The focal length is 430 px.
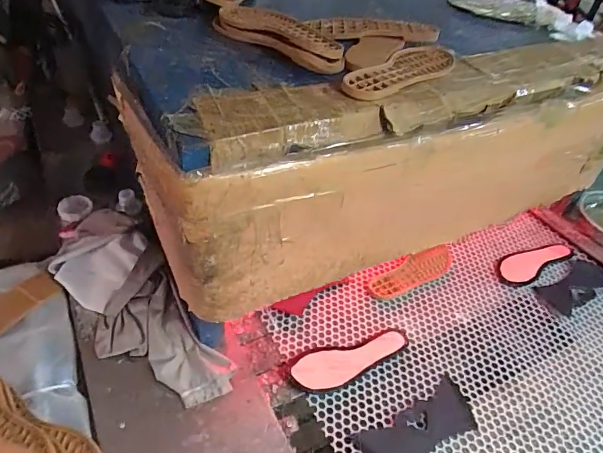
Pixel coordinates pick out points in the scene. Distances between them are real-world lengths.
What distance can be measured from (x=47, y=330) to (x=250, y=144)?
50.4 cm

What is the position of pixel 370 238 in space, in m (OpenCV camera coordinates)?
(0.109, 0.019, 0.681)

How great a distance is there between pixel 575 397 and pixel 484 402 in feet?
0.56

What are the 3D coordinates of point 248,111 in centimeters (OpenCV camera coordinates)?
(-6.4, -13.9, 52.1)

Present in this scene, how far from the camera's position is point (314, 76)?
61.8cm

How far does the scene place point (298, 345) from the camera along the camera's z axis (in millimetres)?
785

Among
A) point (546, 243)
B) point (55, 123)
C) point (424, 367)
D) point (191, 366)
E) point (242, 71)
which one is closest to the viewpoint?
point (242, 71)

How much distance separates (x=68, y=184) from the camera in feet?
3.56

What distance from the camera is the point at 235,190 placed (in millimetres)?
513

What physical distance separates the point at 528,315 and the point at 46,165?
1.18m

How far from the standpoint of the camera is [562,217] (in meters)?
1.08

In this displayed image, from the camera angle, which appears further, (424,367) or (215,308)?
(424,367)

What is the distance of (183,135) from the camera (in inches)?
18.50

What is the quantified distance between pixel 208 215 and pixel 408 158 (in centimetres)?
29.3

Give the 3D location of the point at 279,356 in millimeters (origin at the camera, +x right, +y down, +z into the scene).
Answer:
(-39, 229, 761)

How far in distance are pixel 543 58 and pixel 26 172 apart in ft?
3.86

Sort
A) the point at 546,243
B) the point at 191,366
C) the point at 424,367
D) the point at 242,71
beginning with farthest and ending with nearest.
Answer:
the point at 546,243 > the point at 424,367 > the point at 191,366 > the point at 242,71

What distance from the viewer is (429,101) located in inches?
23.44

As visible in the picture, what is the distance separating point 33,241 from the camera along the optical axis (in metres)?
1.07

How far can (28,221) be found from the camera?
1.08 meters

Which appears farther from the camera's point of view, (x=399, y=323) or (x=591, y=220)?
(x=591, y=220)

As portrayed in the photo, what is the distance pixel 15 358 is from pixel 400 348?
63.6 centimetres
